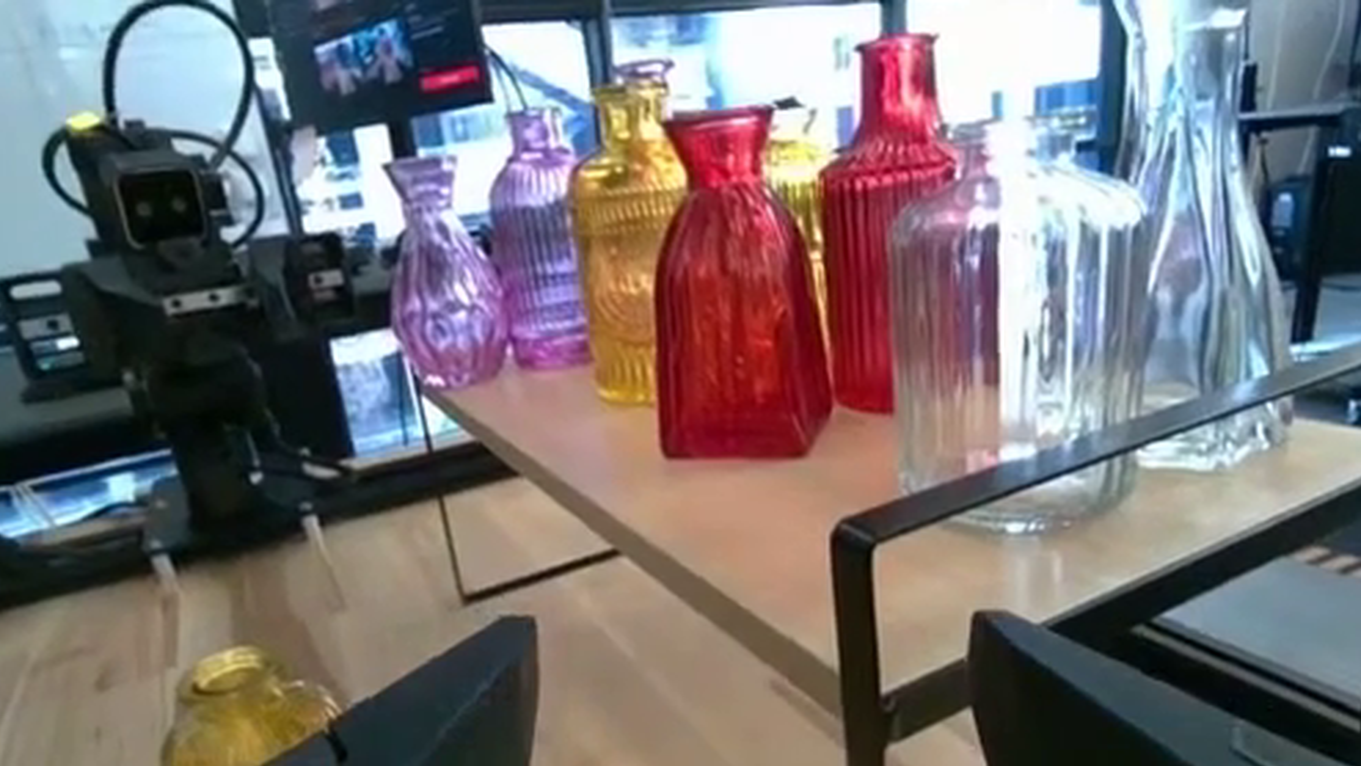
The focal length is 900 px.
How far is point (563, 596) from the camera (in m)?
0.55
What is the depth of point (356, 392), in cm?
112.7
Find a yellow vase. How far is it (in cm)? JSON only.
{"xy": [629, 188], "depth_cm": 35.8}
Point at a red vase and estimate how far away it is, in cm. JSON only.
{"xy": [745, 395], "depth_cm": 29.7}
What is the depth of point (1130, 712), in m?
0.08
